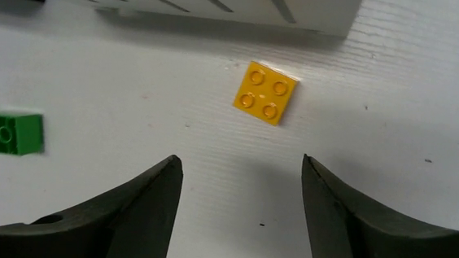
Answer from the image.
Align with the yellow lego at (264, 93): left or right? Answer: It's right for the yellow lego at (264, 93).
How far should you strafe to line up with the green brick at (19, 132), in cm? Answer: Roughly 17.9 cm left for the green brick at (19, 132).
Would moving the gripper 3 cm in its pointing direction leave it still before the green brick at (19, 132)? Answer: yes
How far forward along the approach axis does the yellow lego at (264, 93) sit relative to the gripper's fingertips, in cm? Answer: Around 6.2 cm forward.
